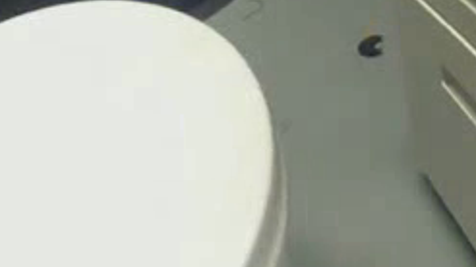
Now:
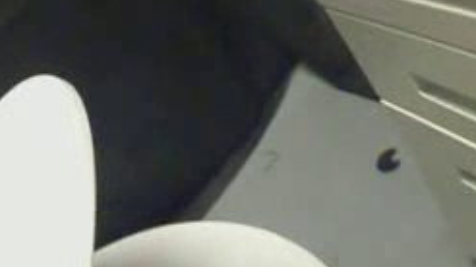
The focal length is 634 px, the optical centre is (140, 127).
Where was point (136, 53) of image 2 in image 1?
out of view
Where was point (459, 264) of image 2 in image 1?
[403, 173]
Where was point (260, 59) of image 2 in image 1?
out of view
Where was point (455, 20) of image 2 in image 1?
out of view
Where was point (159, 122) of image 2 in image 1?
out of view
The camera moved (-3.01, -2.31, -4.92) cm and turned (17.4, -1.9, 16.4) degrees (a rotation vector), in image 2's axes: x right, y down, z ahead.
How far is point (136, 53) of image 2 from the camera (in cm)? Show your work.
In image 1: out of view, so can't triangulate
Depth ≈ 116.0 cm
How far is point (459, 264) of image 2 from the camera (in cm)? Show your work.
In image 1: (403, 173)
Lens distortion: too large to triangulate
Depth ≈ 73.1 cm
